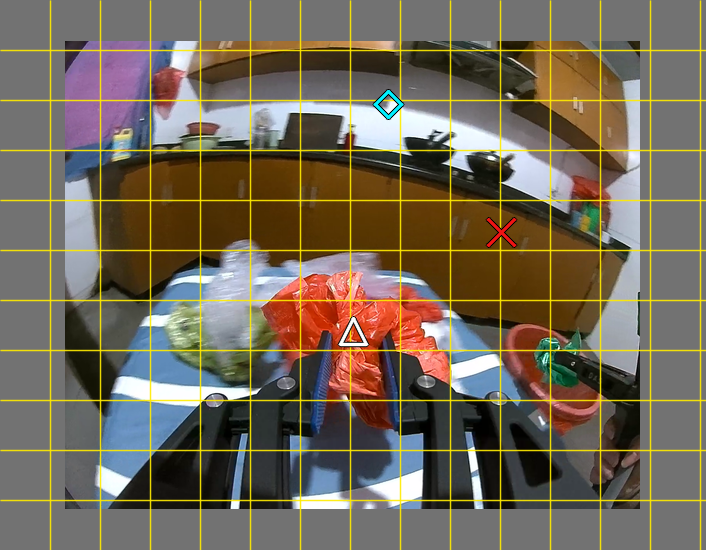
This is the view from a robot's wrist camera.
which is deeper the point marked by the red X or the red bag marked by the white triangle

The point marked by the red X

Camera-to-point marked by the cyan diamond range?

About 1334 millimeters

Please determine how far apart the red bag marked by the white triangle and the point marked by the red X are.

About 1225 millimeters

